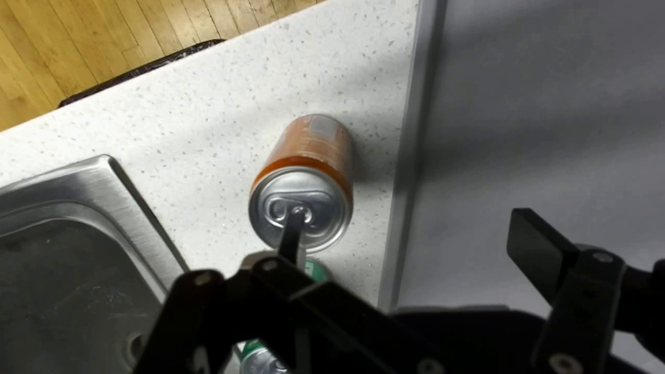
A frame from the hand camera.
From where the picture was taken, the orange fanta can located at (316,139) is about 22.0 cm away.
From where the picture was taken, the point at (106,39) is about 111.0 cm away.
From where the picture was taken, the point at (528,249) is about 14.2 cm away.
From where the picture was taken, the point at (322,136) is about 22.9 cm away.
